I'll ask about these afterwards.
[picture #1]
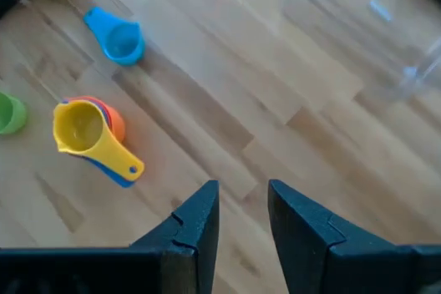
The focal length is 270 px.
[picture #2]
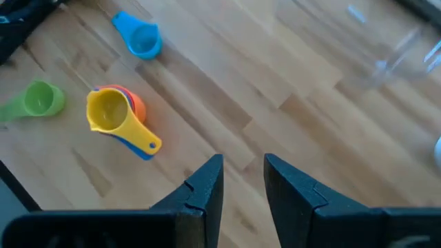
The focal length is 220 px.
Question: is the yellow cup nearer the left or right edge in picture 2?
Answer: Left

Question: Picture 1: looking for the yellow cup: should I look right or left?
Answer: Left

